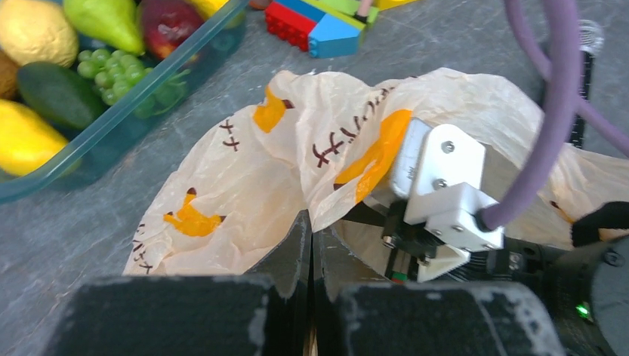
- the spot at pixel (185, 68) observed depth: 339 millimeters
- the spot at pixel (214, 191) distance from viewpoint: 180 millimeters
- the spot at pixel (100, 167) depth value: 347 millimeters
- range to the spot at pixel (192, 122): 377 millimeters
